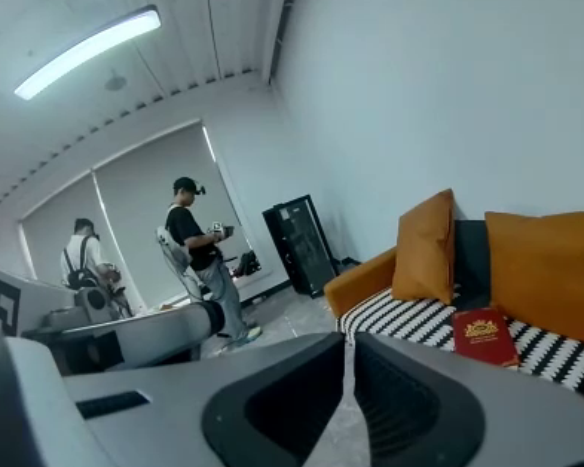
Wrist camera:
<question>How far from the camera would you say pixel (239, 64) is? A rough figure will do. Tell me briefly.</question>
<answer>Pixel (239, 64) lies at roughly 8 feet from the camera.</answer>
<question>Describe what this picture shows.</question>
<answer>A tilted view from a gripper shows a white-walled room with two people standing by covered windows on the left, a dark cabinet against the wall, and a seat with orange cushions, a black-and-white patterned cover and a red booklet on the right.</answer>
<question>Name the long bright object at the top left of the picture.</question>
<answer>It is a ceiling light that is switched on.</answer>
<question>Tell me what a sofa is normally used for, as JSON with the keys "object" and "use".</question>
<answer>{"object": "sofa", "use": "sitting or lounging on"}</answer>
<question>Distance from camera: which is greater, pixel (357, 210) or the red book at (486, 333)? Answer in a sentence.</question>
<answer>Out of pixel (357, 210) and the red book at (486, 333), the one further from the camera is pixel (357, 210).</answer>
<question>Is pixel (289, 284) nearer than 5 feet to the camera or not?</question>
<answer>no</answer>
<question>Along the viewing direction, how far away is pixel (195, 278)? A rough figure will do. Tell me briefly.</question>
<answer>Pixel (195, 278) lies at roughly 7 feet from the camera.</answer>
